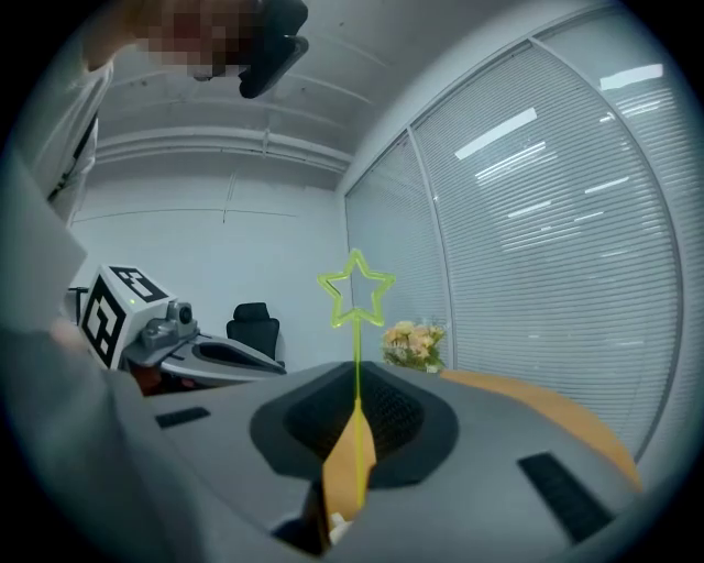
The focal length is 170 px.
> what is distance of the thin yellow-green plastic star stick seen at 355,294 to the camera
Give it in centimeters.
~168.4 cm
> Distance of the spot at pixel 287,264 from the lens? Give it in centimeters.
~164.6 cm
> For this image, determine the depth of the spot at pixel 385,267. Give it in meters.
~1.278 m
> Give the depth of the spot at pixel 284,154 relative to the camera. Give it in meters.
~1.405 m
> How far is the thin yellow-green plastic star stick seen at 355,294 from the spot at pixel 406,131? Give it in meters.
~1.491 m
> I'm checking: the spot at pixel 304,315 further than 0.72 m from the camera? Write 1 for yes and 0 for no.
1
